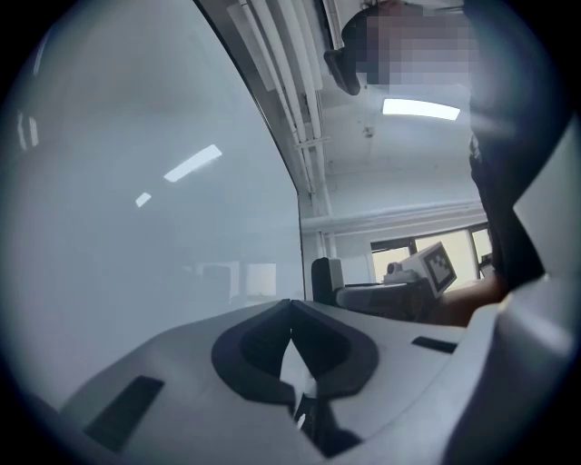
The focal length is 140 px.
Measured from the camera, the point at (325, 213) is 2.0 m away.
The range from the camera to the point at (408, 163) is 2.1 m.
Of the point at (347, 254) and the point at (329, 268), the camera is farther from the point at (347, 254).
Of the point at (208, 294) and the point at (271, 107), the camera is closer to the point at (208, 294).
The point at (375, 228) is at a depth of 2.1 m.
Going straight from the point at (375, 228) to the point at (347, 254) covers 0.6 m.
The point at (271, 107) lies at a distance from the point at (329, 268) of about 1.9 m.
